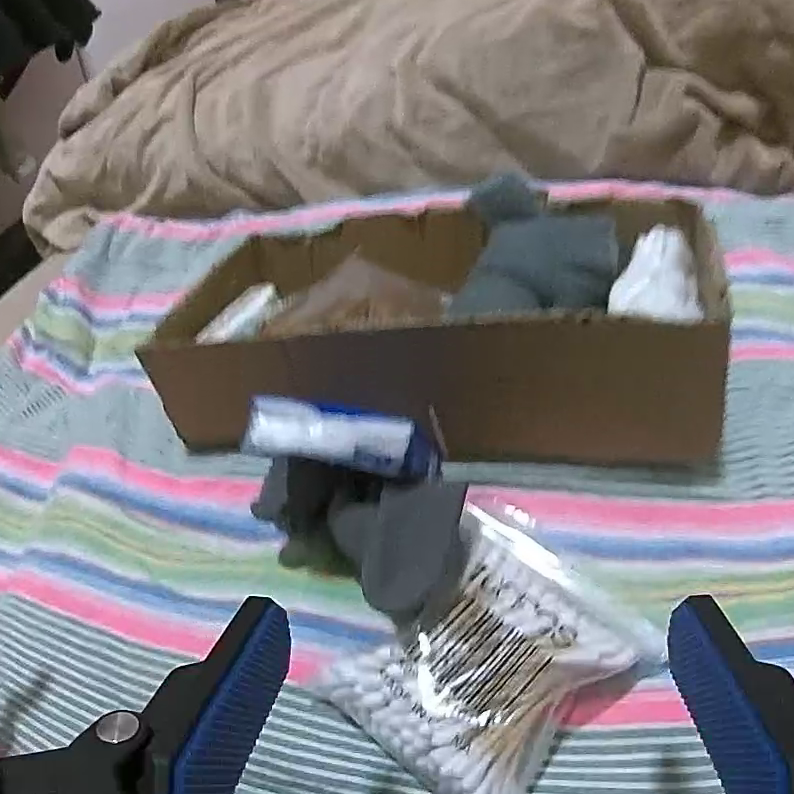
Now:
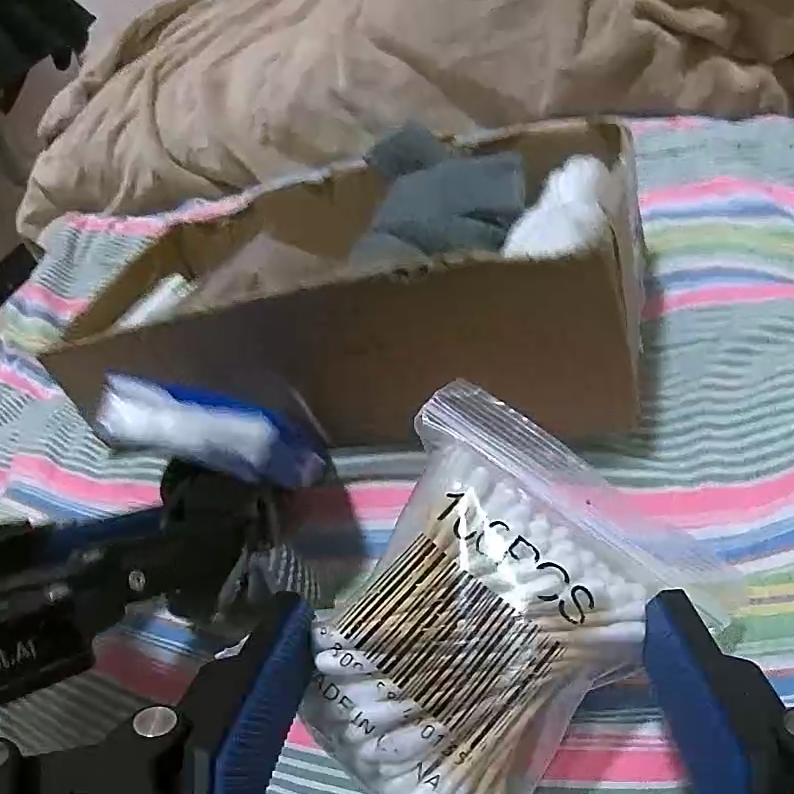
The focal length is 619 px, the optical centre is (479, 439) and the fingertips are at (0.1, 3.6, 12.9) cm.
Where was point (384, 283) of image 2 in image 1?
[518, 326]
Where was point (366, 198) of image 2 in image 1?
[458, 237]
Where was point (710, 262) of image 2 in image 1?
[743, 322]
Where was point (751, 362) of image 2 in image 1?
[789, 407]
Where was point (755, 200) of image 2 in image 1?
[780, 271]
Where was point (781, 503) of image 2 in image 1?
out of view
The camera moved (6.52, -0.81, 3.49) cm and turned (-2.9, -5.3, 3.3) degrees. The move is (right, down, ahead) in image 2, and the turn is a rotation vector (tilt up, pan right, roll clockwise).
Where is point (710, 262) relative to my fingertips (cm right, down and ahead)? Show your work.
Same point in image 1: (743, 322)
Lens distortion: too large to triangulate
Estimated depth ~ 24.8 cm
Right of the camera ~ 10.1 cm
Down from the camera ~ -7.7 cm
Offset = (right, down, depth) - fingertips = (10.1, -7.7, 24.8) - (0.1, 3.6, 12.9) = (10.0, -11.3, 11.9) cm
Between the fingers? no
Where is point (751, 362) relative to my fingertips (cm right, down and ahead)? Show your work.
Same point in image 1: (789, 407)
Lens distortion: too large to triangulate
Estimated depth ~ 20.6 cm
Right of the camera ~ 9.8 cm
Down from the camera ~ -2.8 cm
Offset = (right, down, depth) - fingertips = (9.8, -2.8, 20.6) - (0.1, 3.6, 12.9) = (9.7, -6.4, 7.7) cm
Between the fingers? no
